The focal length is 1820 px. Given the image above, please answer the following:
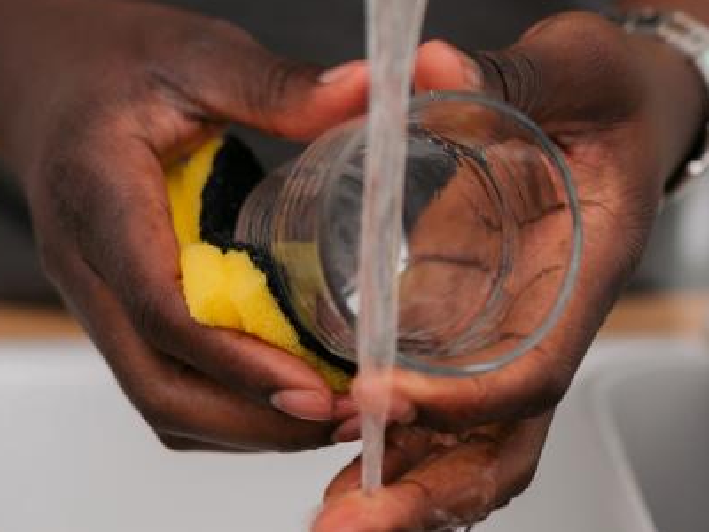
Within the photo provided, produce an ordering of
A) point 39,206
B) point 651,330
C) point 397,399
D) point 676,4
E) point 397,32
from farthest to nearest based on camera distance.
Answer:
point 651,330, point 676,4, point 39,206, point 397,399, point 397,32

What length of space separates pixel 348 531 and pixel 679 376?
0.33m

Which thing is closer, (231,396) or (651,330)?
(231,396)

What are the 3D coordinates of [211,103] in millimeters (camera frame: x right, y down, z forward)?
(-40, -46, 520)

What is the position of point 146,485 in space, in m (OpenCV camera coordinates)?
(-0.08, 0.09, 0.73)

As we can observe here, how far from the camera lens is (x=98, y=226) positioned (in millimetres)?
512

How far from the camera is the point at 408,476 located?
0.50 metres

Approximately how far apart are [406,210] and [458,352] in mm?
44

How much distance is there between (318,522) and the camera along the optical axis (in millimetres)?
473

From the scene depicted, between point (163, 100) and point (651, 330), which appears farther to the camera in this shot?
point (651, 330)

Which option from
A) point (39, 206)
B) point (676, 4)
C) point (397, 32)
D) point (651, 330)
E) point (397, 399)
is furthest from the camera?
point (651, 330)

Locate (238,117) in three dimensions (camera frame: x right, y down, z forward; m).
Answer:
(-0.03, -0.04, 0.52)

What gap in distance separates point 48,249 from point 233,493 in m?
0.21

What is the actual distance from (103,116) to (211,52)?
0.12 ft

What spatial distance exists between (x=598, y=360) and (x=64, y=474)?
0.22 m

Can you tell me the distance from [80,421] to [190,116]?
25 cm

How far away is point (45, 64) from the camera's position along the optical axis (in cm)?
59

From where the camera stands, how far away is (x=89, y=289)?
0.54 metres

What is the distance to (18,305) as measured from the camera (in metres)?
0.89

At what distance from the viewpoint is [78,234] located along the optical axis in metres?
0.53

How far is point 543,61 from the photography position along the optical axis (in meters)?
0.50

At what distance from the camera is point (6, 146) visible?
634 millimetres

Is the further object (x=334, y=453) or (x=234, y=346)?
(x=334, y=453)
